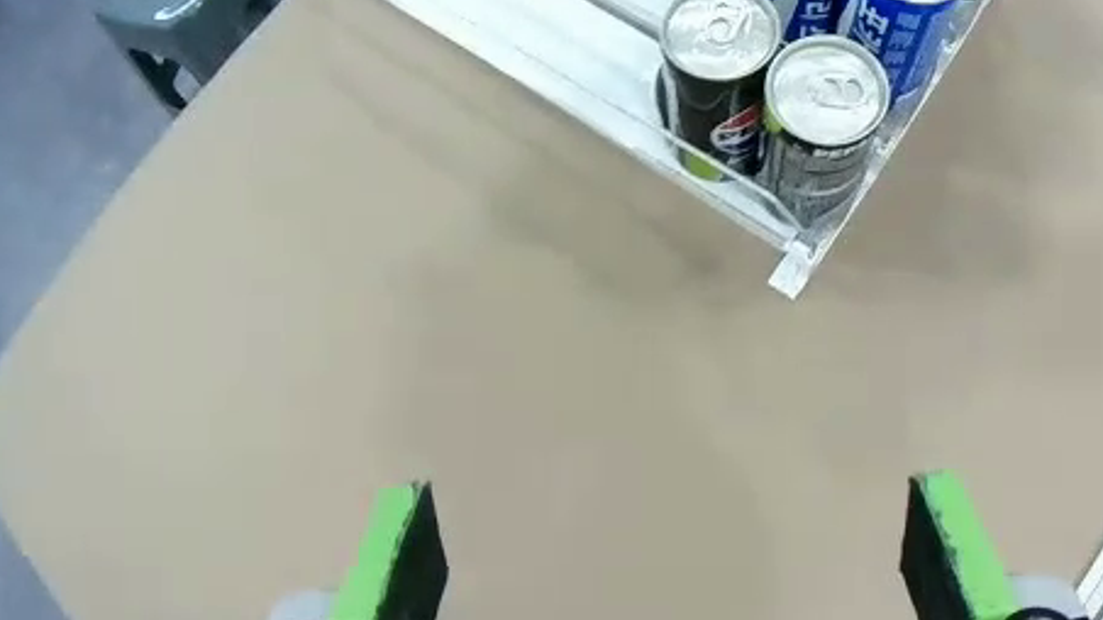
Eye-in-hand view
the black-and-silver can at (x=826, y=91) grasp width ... 4.6 cm
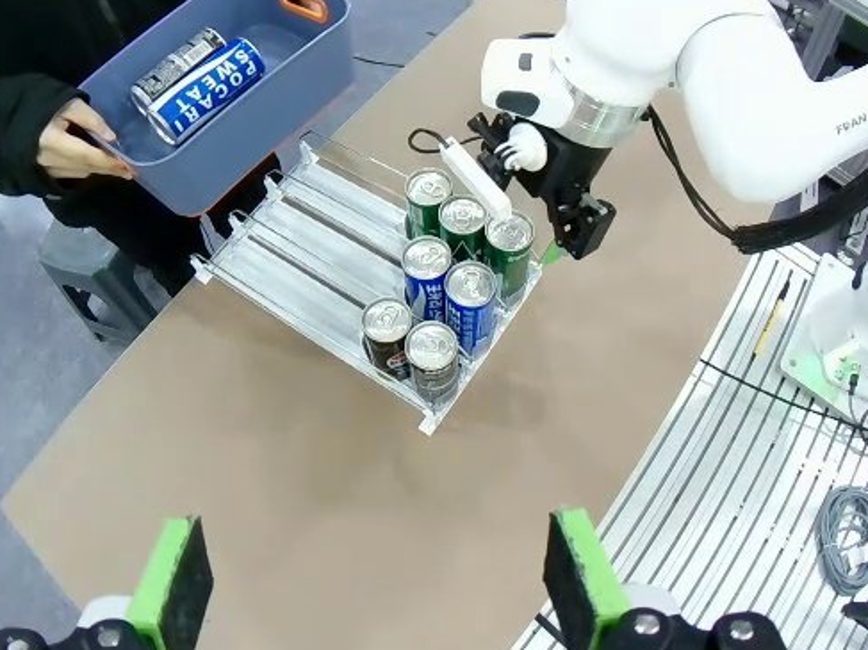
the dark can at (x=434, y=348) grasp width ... 4.5 cm
